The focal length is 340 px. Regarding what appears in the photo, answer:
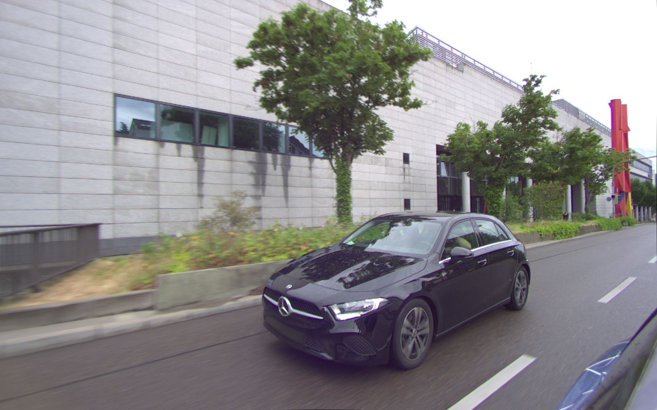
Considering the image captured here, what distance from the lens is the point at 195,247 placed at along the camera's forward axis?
5.35m

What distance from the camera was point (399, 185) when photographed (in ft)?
74.1

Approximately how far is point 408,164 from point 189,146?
14.6 m

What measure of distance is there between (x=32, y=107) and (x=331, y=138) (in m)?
9.71

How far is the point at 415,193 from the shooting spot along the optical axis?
77.7ft

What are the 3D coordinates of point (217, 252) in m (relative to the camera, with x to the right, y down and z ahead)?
(-1.68, 0.78, 5.36)

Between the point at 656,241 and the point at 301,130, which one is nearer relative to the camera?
the point at 301,130

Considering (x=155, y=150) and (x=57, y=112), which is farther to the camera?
(x=155, y=150)

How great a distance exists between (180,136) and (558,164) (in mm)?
27490

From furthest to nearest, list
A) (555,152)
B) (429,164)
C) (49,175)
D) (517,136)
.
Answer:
(555,152), (429,164), (517,136), (49,175)

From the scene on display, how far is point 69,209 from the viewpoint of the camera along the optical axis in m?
11.3

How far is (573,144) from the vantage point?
25.9 meters

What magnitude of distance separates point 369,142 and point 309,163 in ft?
19.4

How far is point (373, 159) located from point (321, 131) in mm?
9145

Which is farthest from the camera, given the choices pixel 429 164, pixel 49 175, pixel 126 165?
pixel 429 164

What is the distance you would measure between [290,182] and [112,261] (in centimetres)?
974

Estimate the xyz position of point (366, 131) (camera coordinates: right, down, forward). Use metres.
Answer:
(1.59, -2.51, 12.60)

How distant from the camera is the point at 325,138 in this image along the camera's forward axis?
1253cm

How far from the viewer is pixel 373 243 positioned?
474cm

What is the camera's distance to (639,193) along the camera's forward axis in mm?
55055

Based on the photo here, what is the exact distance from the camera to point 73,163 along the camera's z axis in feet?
37.5

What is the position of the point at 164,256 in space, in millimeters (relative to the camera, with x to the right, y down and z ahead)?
(-2781, 930, 5905)

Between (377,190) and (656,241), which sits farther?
(377,190)
